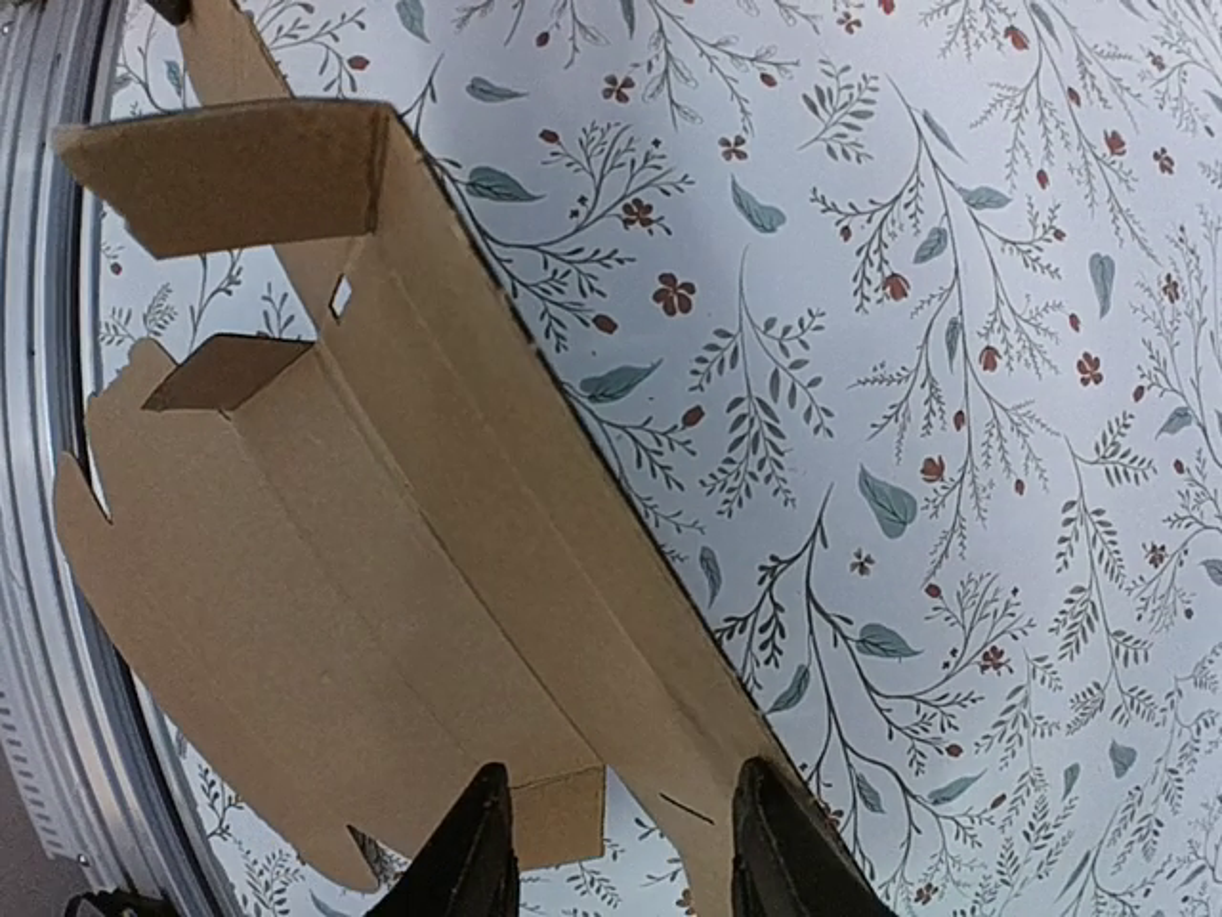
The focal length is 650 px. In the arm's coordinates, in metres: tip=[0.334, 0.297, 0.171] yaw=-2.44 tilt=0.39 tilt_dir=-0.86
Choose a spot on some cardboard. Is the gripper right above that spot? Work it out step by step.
Cardboard: at (384, 501)
Going straight down, the gripper lands at: (621, 572)
Offset right in the picture ≈ -0.089 m
Offset up in the picture ≈ 0.032 m
Picture right, in the arm's axes = (cos(yaw), sin(yaw)) = (cos(-2.44), sin(-2.44)) = (-0.764, -0.645)
Picture up, in the arm's axes = (-sin(yaw), cos(yaw)) = (0.645, -0.764)
Move = offset right × picture right + offset up × picture up = -0.089 × (-0.764, -0.645) + 0.032 × (0.645, -0.764) = (0.089, 0.033) m
Goal = tip + move = (0.334, 0.297) + (0.089, 0.033) = (0.423, 0.330) m
Distance to move = √(0.089² + 0.033²) = 0.095 m
Lined up (within 0.02 m)? 0.095 ≥ 0.02, so no
